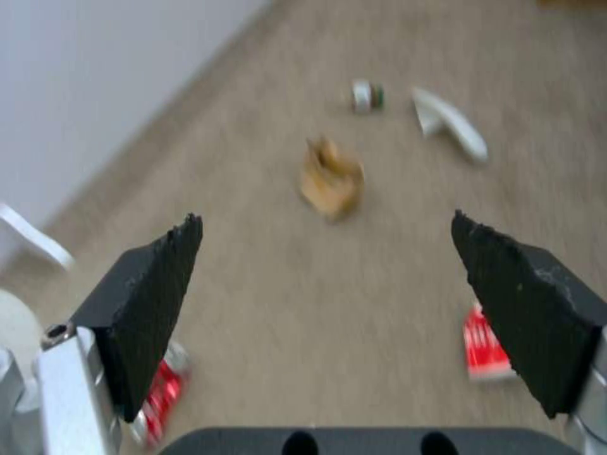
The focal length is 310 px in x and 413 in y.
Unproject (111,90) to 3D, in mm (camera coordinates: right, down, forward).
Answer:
(-556, -300, 878)

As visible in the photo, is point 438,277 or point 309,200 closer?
point 438,277

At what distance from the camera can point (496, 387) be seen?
0.472 metres

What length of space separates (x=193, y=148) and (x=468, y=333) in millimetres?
800

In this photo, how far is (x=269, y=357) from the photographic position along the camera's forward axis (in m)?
0.545

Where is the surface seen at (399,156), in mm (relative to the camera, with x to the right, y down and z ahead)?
(245, -139, 788)

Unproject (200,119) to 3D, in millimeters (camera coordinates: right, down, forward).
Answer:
(-343, -268, 1007)

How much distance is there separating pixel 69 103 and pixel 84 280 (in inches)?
14.20

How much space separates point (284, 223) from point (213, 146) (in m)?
0.354

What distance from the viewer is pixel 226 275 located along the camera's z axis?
65.3 cm

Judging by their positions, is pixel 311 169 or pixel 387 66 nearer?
pixel 311 169

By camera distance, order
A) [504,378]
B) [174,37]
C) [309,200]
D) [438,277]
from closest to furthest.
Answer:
[504,378] < [438,277] < [309,200] < [174,37]

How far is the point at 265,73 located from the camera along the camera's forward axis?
1.124 meters

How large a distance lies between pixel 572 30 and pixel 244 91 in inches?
43.68

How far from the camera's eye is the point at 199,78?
1.156 metres

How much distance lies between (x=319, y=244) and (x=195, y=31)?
838 mm

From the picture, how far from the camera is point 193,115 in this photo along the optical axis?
40.42 inches

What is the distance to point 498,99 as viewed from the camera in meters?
0.868

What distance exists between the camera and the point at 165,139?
38.26 inches

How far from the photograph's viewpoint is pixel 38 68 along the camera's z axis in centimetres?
72.0

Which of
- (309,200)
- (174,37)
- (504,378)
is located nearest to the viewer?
(504,378)

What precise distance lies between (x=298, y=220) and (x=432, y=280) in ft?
0.992

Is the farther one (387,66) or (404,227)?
(387,66)
